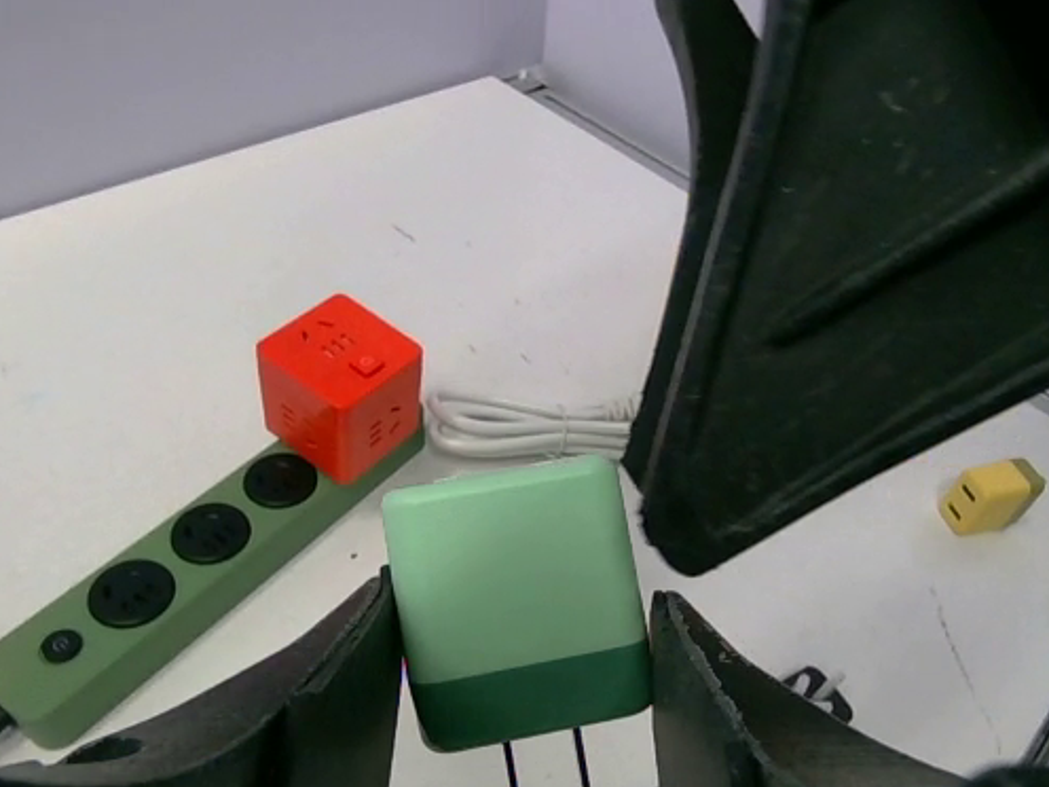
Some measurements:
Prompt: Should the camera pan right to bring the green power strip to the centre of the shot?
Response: no

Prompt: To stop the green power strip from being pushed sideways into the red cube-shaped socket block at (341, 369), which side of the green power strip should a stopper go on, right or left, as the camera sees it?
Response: right

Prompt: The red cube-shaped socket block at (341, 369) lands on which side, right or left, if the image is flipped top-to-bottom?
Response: left

